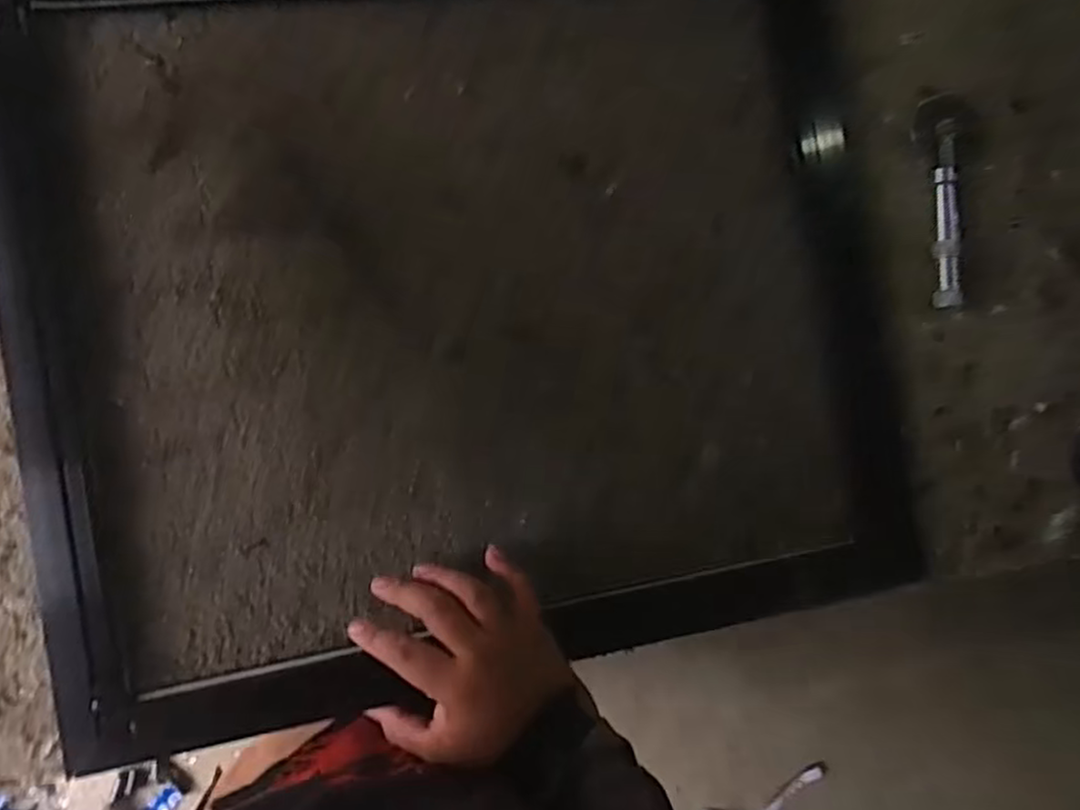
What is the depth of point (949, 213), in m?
0.530
